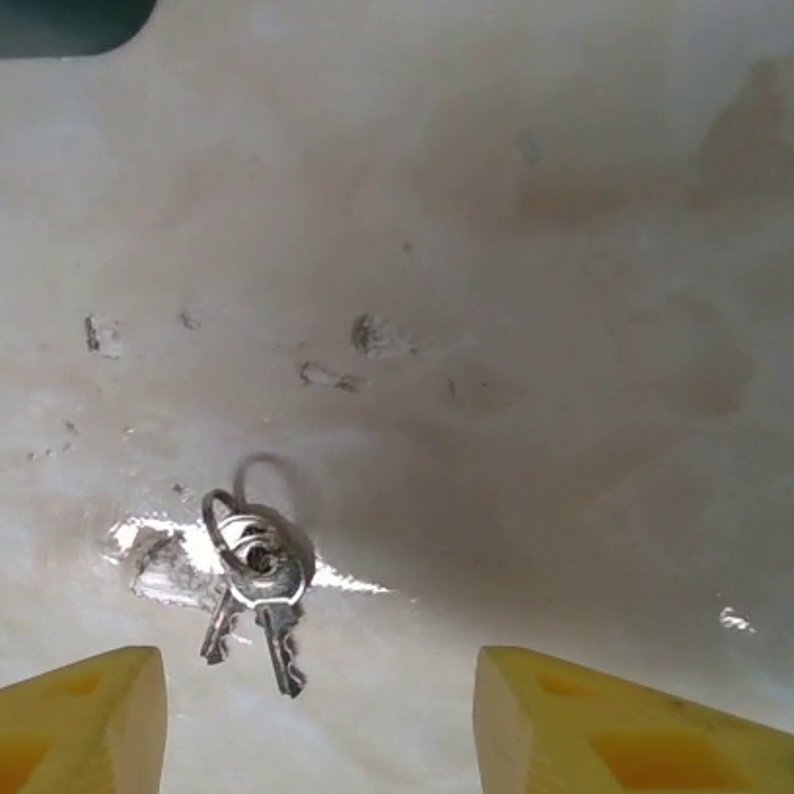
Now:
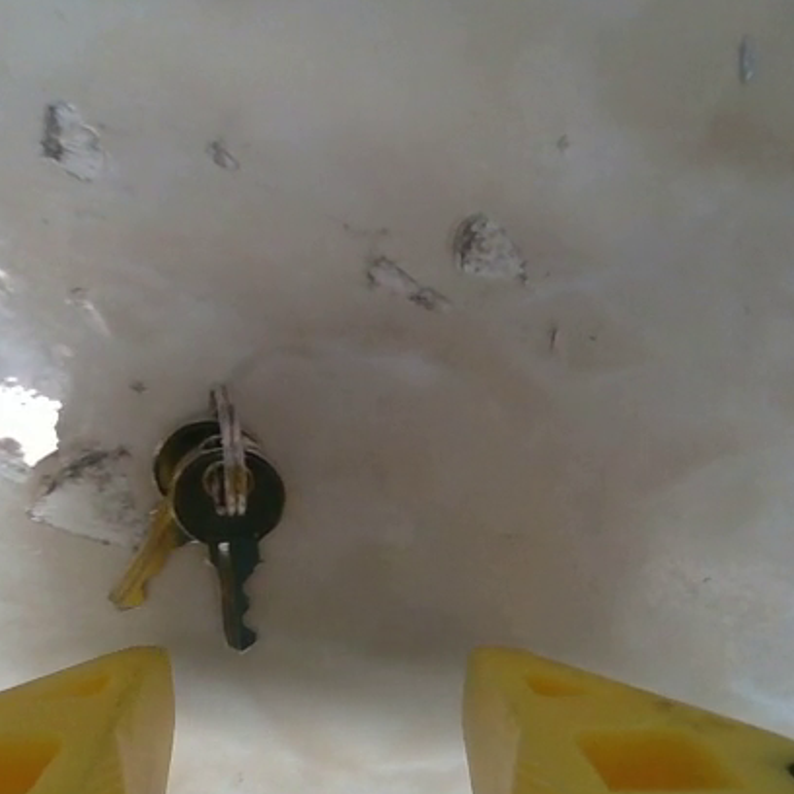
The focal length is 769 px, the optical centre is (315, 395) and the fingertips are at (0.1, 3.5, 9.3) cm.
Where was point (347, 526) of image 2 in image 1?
[348, 573]
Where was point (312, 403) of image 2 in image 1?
[292, 479]
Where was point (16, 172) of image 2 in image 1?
[77, 363]
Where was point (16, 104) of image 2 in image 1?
[68, 322]
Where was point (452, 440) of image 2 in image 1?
[402, 488]
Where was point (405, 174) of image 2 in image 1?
[306, 300]
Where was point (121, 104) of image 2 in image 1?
[124, 306]
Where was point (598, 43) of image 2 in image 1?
[409, 172]
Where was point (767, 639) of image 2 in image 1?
[770, 631]
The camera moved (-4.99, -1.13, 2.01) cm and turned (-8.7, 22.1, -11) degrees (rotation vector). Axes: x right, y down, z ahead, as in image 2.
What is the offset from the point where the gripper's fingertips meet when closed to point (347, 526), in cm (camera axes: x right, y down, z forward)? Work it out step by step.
Same point in image 1: (348, 573)
Lens distortion: small
Corrected for the turn = (348, 573) rotated by (8.7, -22.1, 11) degrees = (19, 434)
Shift in x = 19 - 347 = -328 px
Pixels from centre = 19 - 315 = -296 px
Depth = (focal length * move right - pixels from centre * move ahead) / shift = (769 * (-4.99) - (-296) * 2.01) / (-328) = (-3837.31 - (-594.96)) / (-328) = -3242.35 / (-328) = 9.9 cm
Right of the camera = (x - centre x) * depth / focal length = (347 - 315) * 9.9 / 769 = 0.4 cm
Down from the camera = (y - centre y) * depth / focal length = (526 - 395) * 9.9 / 769 = 1.7 cm
From the fingertips = (right, down, depth) - fingertips = (0.4, 1.7, 9.9) - (0.1, 3.5, 9.3) = (0.3, -1.8, 0.6) cm
Between the fingers? maybe
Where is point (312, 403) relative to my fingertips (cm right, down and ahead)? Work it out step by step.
Same point in image 1: (292, 479)
Lens distortion: small
Corrected for the turn = (292, 479) rotated by (8.7, -22.1, 11) degrees = (-28, 326)
Shift in x = -28 - 312 = -340 px
Pixels from centre = -28 - 315 = -343 px
Depth = (focal length * move right - pixels from centre * move ahead) / shift = (769 * (-4.99) - (-343) * 2.01) / (-340) = (-3837.31 - (-689.43)) / (-340) = -3147.88 / (-340) = 9.3 cm
Right of the camera = (x - centre x) * depth / focal length = (312 - 315) * 9.3 / 769 = 0.0 cm
Down from the camera = (y - centre y) * depth / focal length = (403 - 395) * 9.3 / 769 = 0.1 cm
From the fingertips = (right, down, depth) - fingertips = (0.0, 0.1, 9.3) - (0.1, 3.5, 9.3) = (-0.1, -3.4, 0.0) cm
Between the fingers? no
